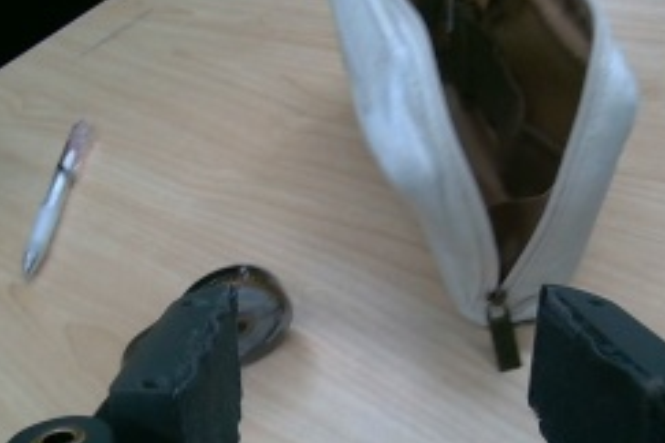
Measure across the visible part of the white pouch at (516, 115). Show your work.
Actual size ≈ 8.1 cm
Endpoints: (390, 182), (623, 60)
Apparent size = √((623 - 390)² + (182 - 60)²) = 263 px
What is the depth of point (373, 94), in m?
0.20
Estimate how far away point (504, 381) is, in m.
0.24
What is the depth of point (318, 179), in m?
0.34
